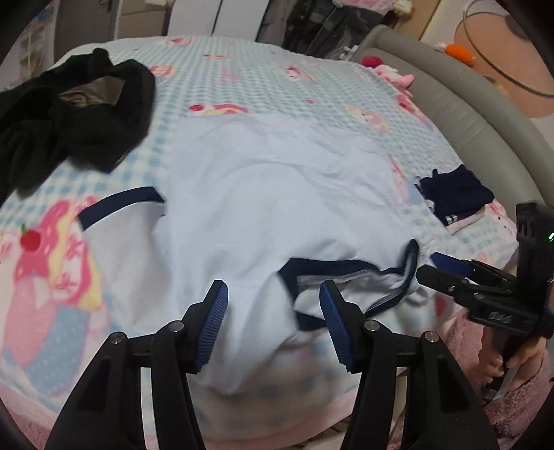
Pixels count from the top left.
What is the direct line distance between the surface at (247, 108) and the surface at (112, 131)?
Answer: 263 mm
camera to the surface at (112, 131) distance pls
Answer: 193 mm
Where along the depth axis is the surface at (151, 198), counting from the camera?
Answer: 163 mm
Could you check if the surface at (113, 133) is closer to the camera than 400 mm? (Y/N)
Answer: Y
